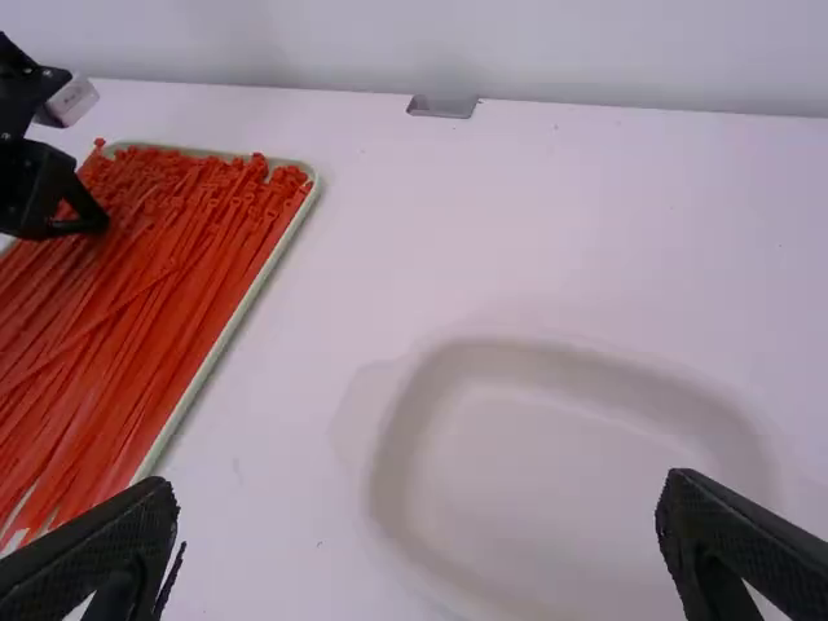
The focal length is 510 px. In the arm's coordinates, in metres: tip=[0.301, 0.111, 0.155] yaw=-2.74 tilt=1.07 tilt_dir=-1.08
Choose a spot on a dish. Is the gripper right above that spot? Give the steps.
Dish: pixel (427, 375)
Going straight down, the gripper lands at: (479, 598)
Gap right in the image ≈ -0.020 m
Gap up in the image ≈ 0.113 m
Image right, in the arm's axes = (cos(yaw), sin(yaw)) = (cos(-2.74), sin(-2.74)) = (-0.920, -0.391)
Image up, in the arm's axes = (-sin(yaw), cos(yaw)) = (0.391, -0.920)
Move = gap right × image right + gap up × image up = -0.020 × (-0.920, -0.391) + 0.113 × (0.391, -0.920) = (0.063, -0.096) m
Goal = tip + move = (0.301, 0.111) + (0.063, -0.096) = (0.364, 0.015) m
Distance to move = √(0.063² + (-0.096)²) = 0.115 m
Lined up (within 0.02 m)? 0.115 ≥ 0.02, so no
